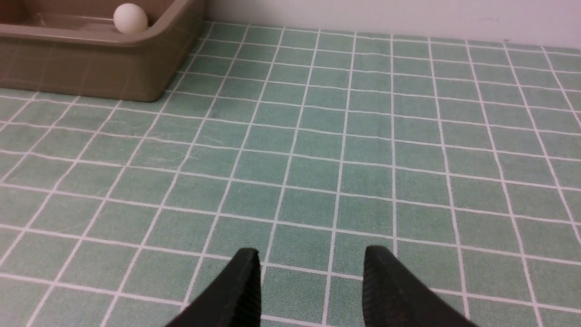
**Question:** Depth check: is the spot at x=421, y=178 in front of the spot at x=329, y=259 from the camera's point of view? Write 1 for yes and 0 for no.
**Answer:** 0

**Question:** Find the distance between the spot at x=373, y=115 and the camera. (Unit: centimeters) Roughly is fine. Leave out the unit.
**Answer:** 43

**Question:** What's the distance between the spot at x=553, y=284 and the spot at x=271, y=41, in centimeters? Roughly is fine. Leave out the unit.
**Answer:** 41

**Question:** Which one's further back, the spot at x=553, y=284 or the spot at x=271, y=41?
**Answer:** spot at x=271, y=41

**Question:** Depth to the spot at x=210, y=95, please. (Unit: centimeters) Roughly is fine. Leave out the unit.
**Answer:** 45

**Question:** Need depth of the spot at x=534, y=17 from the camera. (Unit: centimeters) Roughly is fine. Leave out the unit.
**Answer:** 52

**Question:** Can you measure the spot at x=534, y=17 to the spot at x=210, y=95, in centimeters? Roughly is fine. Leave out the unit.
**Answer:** 41

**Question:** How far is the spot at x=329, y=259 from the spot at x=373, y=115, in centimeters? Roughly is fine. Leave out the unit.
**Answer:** 18

